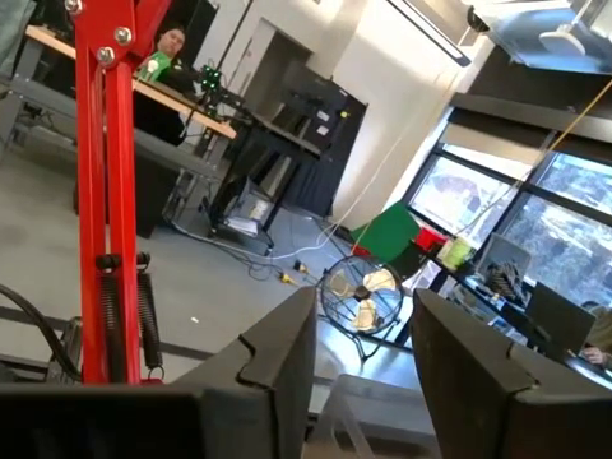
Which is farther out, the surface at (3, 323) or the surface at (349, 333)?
the surface at (349, 333)
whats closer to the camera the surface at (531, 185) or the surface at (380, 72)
the surface at (531, 185)
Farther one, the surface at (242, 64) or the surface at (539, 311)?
the surface at (242, 64)
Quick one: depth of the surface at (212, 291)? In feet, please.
about 8.2 feet
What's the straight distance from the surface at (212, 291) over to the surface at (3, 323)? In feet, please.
about 3.7 feet
